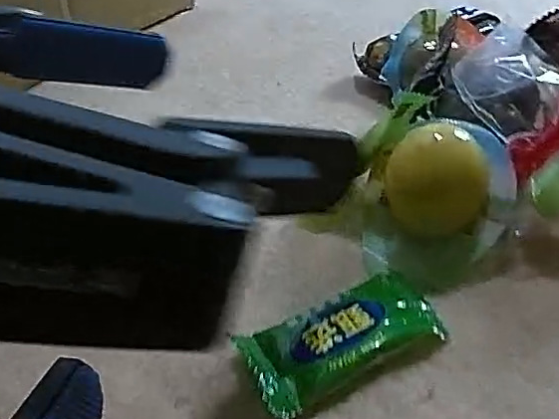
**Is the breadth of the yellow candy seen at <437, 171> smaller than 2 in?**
yes

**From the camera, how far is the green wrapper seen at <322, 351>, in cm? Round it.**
13 cm

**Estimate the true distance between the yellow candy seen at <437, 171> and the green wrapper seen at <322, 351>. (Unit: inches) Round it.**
2 in

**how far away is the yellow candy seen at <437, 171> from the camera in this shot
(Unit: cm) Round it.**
15 cm

